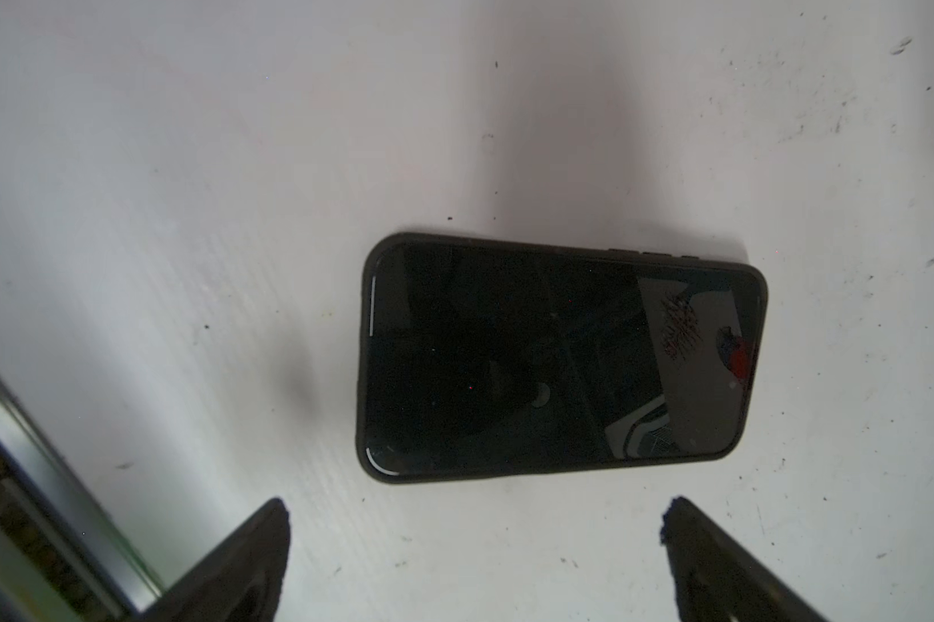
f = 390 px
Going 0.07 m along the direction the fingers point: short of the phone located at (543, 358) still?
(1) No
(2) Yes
(1)
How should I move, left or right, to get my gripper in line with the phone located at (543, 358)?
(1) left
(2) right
(2)
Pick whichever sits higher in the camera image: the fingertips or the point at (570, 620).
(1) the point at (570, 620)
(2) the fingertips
(2)
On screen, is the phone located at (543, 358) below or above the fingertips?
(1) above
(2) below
(1)
